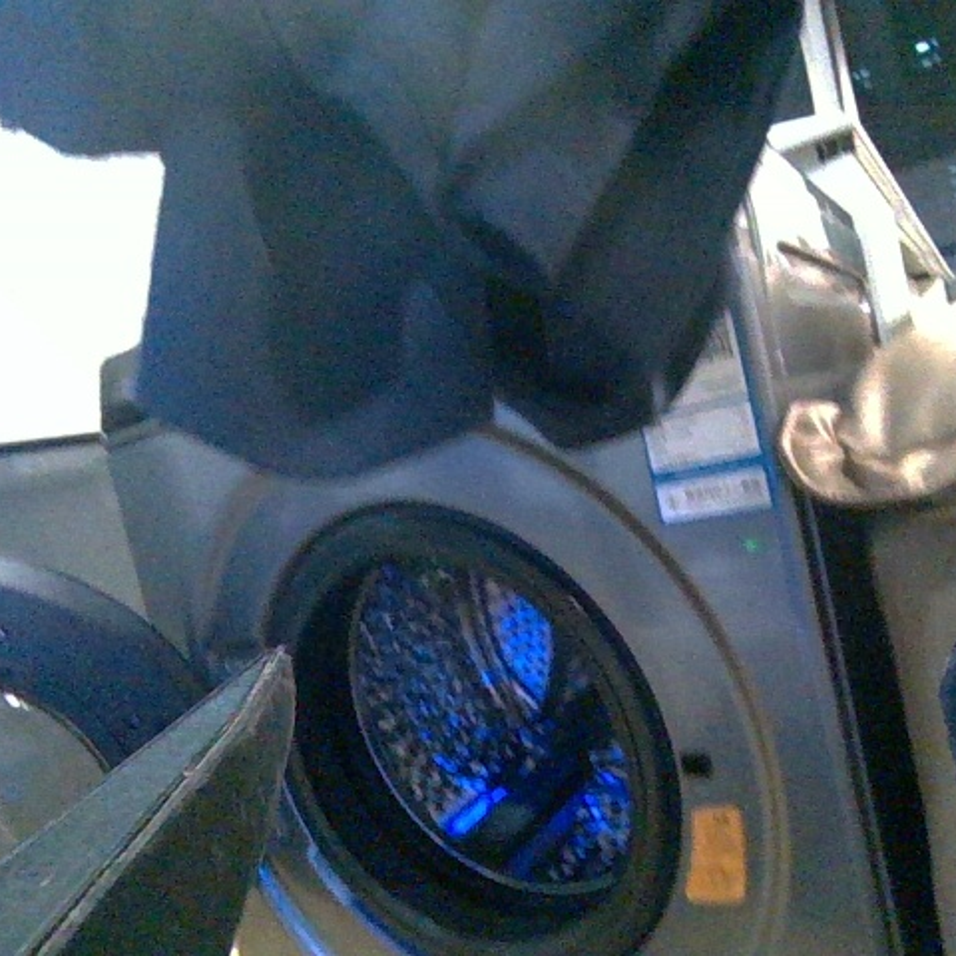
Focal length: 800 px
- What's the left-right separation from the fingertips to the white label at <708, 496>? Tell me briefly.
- About 8.4 cm to the right, I think.
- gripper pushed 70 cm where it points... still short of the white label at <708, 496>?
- no
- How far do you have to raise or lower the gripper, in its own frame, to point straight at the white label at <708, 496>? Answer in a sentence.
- Move 14.9 cm down.
